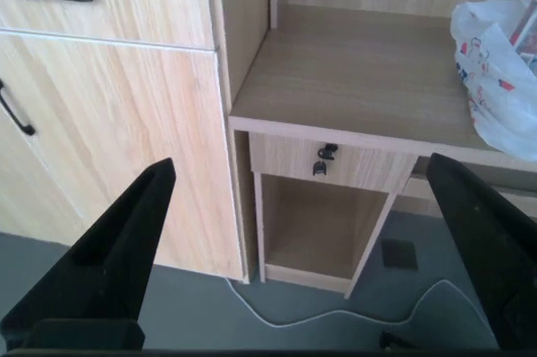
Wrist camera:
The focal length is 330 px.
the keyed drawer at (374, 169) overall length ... 28.1 cm.
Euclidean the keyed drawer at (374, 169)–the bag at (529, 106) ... 22.8 cm.
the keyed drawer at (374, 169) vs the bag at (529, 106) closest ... The bag.
